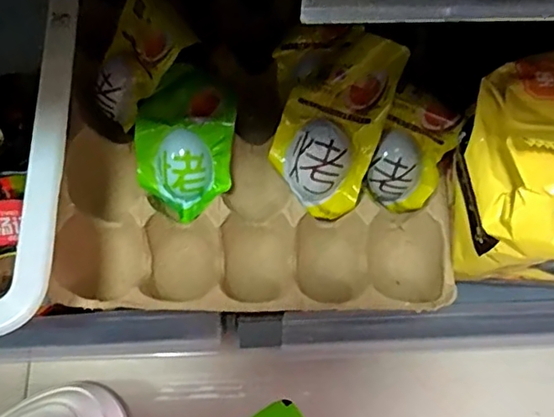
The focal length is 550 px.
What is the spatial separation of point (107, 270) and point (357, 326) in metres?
0.200

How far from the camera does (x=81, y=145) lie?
430 mm

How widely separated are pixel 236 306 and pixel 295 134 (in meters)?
0.135

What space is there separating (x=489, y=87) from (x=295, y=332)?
0.229m

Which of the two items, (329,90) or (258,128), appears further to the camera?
(258,128)

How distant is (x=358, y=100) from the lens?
0.409 m

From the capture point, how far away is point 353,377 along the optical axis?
0.567m

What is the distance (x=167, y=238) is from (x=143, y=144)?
7.5 centimetres

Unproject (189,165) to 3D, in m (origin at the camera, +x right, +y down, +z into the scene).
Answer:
(-0.066, -0.033, 0.418)

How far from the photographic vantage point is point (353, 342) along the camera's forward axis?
1.467 ft

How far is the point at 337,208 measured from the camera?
428 mm

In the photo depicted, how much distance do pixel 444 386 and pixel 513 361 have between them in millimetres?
78

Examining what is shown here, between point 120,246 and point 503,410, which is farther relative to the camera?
point 503,410

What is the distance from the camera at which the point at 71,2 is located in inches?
15.66

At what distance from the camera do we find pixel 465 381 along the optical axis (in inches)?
22.34

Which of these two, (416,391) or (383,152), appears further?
(416,391)

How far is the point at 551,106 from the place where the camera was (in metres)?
0.322

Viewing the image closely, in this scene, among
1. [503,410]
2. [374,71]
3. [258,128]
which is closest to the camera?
[374,71]

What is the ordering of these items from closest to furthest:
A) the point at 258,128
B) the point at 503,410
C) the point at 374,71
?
the point at 374,71 < the point at 258,128 < the point at 503,410

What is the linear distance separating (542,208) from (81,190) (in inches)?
12.69

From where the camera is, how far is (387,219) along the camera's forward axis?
1.458 feet

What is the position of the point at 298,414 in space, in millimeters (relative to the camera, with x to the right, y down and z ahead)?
(9, 85, 229)

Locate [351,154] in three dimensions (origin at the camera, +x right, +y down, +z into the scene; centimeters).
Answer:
(5.5, -4.0, 41.1)
